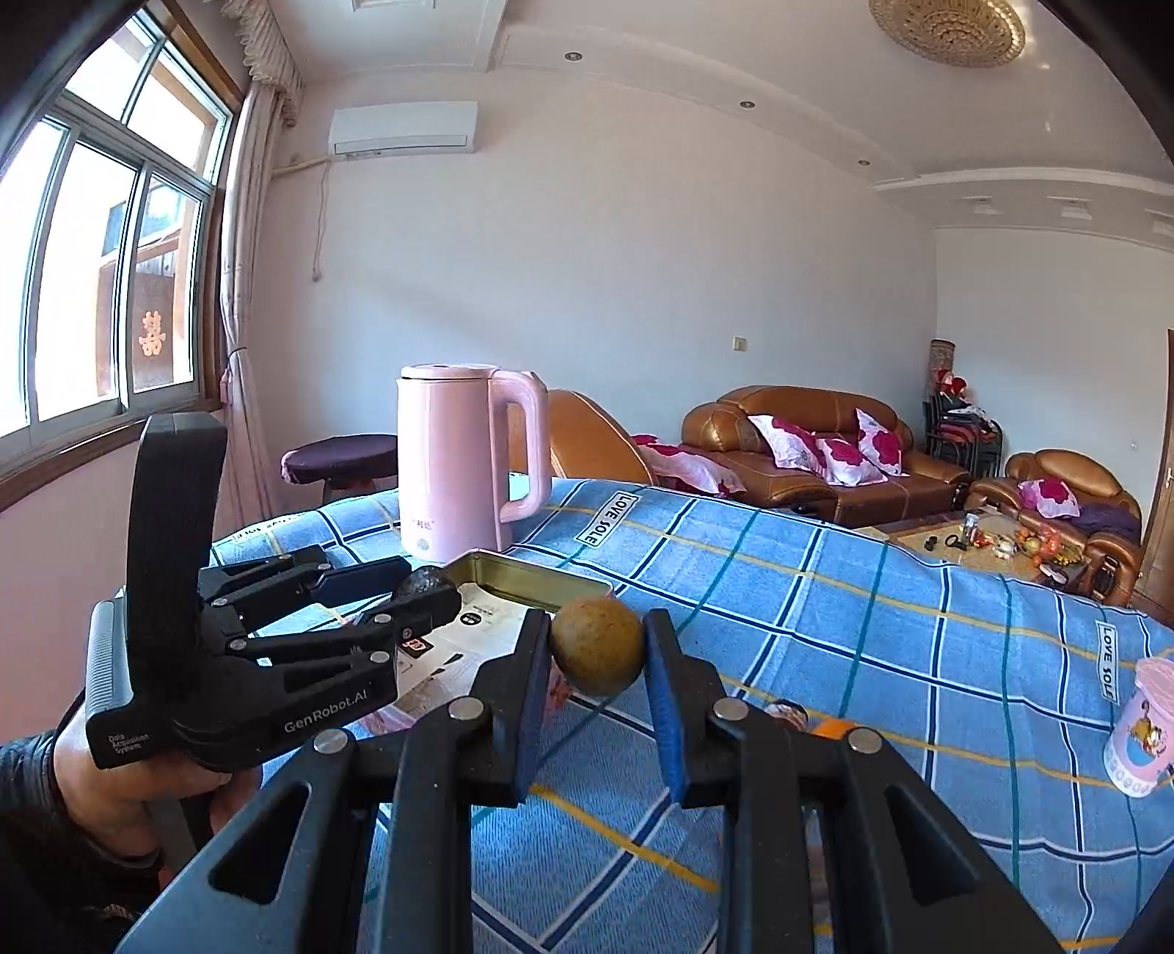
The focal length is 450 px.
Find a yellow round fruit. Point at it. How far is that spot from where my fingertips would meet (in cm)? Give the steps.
Where the fingertips would meet: pixel (596, 629), depth ≈ 12.9 cm
Yellow round fruit: pixel (596, 637), depth ≈ 10.4 cm
Ahead = object depth - fingertip depth = 10.4 - 12.9 = -2.5 cm
Right of the fingertips ≈ 0.0 cm
Down from the fingertips ≈ -0.5 cm
Straight-line distance = √(ahead² + right² + down²) = √((-2.5)² + 0.0² + (-0.5)²) = 2.5 cm
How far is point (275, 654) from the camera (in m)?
0.127
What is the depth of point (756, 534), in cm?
46.2
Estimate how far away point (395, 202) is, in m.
1.799
